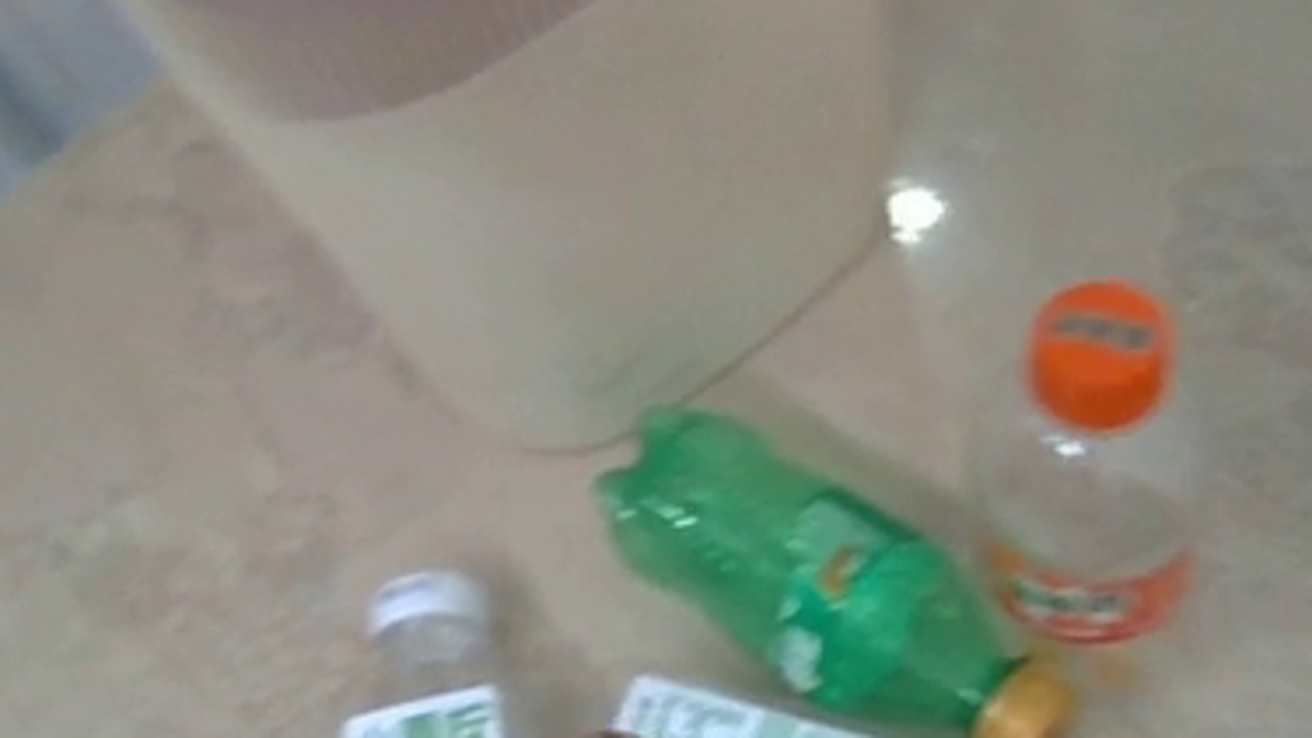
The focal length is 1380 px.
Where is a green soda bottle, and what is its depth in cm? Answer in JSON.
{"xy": [872, 624], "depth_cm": 40.0}
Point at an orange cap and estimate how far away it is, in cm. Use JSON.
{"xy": [1103, 334], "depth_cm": 30.7}
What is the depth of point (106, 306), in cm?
65.0
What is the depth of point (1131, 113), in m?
0.53
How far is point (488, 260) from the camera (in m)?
0.41
